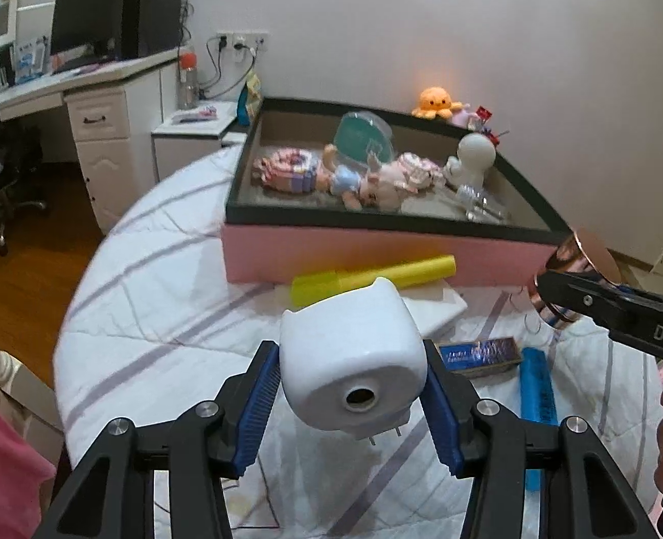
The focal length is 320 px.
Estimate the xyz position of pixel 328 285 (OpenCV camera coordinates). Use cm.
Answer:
(-0.2, 0.9, 18.6)

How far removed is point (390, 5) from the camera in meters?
0.945

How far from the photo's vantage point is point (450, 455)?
0.211ft

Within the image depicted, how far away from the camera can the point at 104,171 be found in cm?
93.5

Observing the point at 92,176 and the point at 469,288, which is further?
the point at 92,176

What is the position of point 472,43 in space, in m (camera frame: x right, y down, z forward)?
(0.610, -0.996, 1.017)

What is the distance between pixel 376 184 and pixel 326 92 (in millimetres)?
1223

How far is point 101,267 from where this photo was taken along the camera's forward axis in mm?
184

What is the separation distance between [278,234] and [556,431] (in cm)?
16.0

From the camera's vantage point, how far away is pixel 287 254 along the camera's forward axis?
0.615 feet

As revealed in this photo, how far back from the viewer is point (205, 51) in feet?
3.526

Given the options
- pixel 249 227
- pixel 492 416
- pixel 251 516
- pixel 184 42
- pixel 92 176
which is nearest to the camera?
pixel 492 416

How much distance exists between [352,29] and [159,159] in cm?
95.6

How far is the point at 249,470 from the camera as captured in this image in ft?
0.384

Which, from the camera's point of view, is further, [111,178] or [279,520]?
[111,178]

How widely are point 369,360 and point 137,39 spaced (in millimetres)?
1320

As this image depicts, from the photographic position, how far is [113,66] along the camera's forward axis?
0.720 meters

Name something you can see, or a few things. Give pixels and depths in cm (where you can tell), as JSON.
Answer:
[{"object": "black-rimmed box", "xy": [351, 221], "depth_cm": 17.8}, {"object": "yellow tube", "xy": [371, 277]}, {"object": "tin", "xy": [576, 267], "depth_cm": 13.6}, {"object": "desk", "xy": [96, 98], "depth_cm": 72.5}]
